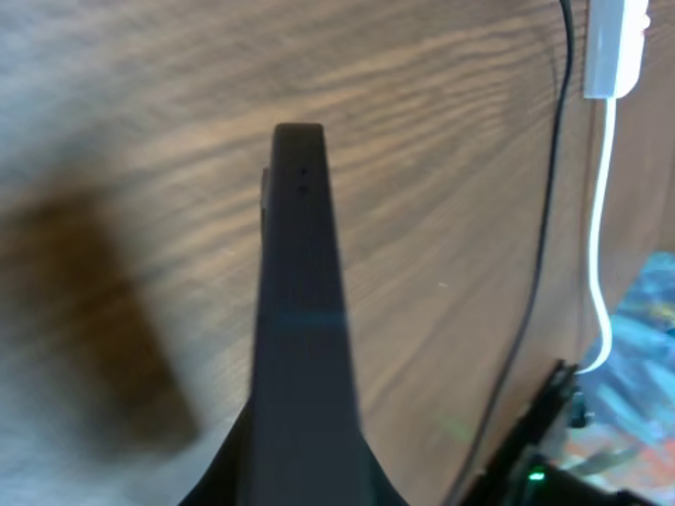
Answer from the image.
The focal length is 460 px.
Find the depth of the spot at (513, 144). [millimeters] Its depth is about 315 millimeters.
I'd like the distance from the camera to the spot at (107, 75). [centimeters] Roughly 12.4 centimeters.
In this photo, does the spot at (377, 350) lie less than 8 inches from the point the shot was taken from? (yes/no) No.
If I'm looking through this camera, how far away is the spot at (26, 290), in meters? Maybe 0.120 meters.
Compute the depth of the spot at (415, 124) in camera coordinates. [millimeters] It's roughly 231 millimeters from the lens.
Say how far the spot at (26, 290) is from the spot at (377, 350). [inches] I get 6.9 inches.
